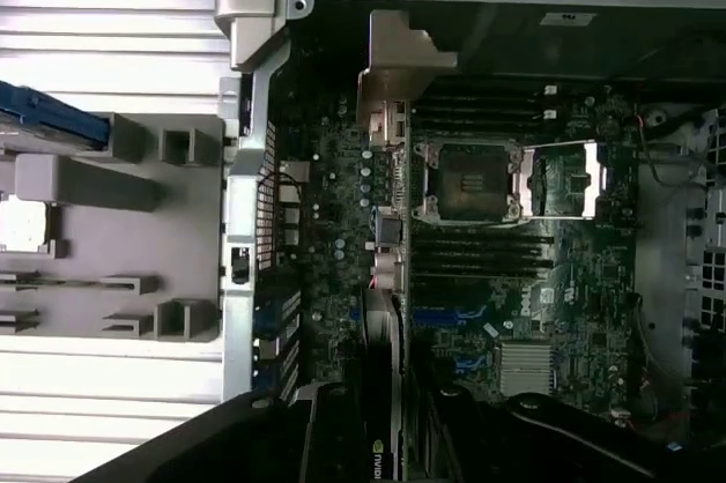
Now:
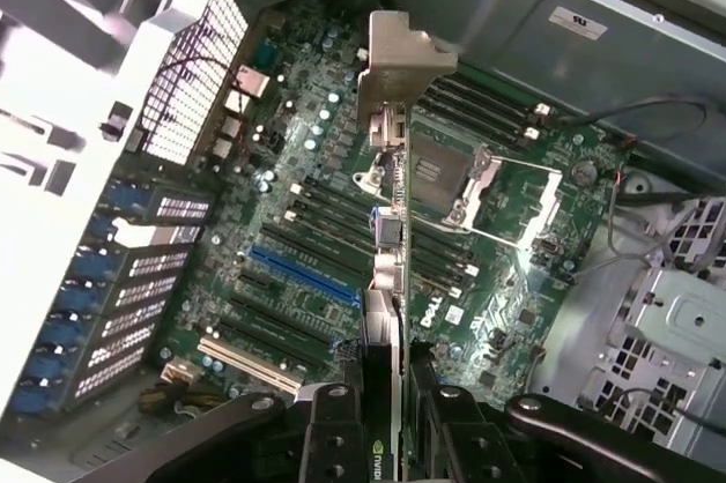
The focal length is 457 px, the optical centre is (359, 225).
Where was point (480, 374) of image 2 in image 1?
[592, 337]
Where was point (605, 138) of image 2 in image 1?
[612, 90]
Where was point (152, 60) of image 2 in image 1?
[249, 205]
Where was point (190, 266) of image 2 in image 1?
[303, 348]
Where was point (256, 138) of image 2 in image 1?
[316, 216]
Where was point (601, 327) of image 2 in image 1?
[677, 252]
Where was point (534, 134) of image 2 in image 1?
[553, 114]
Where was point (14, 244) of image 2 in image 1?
[144, 391]
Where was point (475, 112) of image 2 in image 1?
[492, 115]
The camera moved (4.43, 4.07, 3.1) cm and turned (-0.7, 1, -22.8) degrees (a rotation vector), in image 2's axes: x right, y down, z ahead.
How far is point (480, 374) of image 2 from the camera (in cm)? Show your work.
Same point in image 1: (592, 337)
Lens distortion: small
With the camera's turn undone = (592, 337) rotated by (0.7, -1, 22.8) degrees = (522, 409)
Disparity in x = 522 - 480 = 42 px
Pixels from centre = 522 - 359 = 163 px
Depth = (focal length * move right - pixels from centre * move ahead) / disparity = (457 * 4.43 - 163 * 3.1) / 42 = (2024.51 - 505.3) / 42 = 1519.21 / 42 = 36.2 cm
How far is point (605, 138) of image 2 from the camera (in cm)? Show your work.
Same point in image 1: (612, 90)
Lens distortion: small
With the camera's turn undone = (612, 90) rotated by (0.7, -1, 22.8) degrees = (636, 192)
Disparity in y = 192 - 138 = 54 px
Pixels from centre = 192 - 225 = -33 px
Depth = (focal length * move down - pixels from centre * move ahead) / disparity = (457 * 4.07 - (-33) * 3.1) / 54 = (1859.99 - (-102.3)) / 54 = 1962.29 / 54 = 36.3 cm
